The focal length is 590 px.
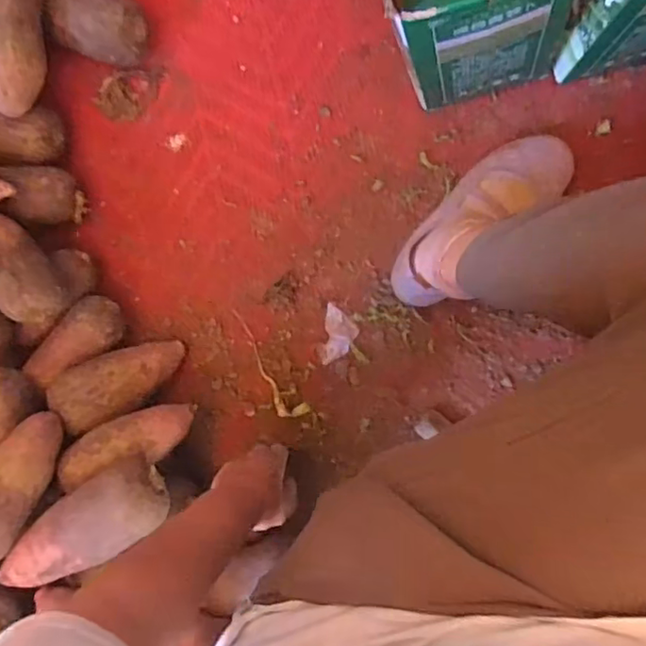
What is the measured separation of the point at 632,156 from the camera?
2.207 ft

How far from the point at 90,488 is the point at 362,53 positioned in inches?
21.77

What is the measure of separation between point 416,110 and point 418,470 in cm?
45.5

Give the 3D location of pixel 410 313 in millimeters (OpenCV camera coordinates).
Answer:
(100, -11, 689)

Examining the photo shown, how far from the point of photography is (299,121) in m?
0.69

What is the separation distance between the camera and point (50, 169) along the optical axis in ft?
2.24

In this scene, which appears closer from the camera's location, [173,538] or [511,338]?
[173,538]

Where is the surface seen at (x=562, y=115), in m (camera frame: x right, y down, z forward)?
(0.262, -0.229, 0.661)

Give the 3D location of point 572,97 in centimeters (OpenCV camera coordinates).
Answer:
(27.2, -24.7, 65.6)

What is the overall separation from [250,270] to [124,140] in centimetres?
21.9

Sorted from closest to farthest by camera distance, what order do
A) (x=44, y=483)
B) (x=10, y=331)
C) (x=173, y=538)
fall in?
(x=173, y=538) → (x=44, y=483) → (x=10, y=331)

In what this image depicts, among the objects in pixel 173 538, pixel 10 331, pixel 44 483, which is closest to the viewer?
pixel 173 538

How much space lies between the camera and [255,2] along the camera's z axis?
2.254 ft

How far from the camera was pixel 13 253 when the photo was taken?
0.61 m

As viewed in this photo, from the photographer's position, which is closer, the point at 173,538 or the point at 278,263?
the point at 173,538

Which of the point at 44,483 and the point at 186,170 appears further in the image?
the point at 186,170

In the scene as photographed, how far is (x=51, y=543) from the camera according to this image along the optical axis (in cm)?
55.5

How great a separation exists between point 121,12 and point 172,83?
0.10m

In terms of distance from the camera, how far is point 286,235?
2.317ft

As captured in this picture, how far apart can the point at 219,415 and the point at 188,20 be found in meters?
0.47

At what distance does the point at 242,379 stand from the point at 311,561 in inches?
14.08

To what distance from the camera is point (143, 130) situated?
2.338 feet

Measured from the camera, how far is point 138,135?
711 millimetres
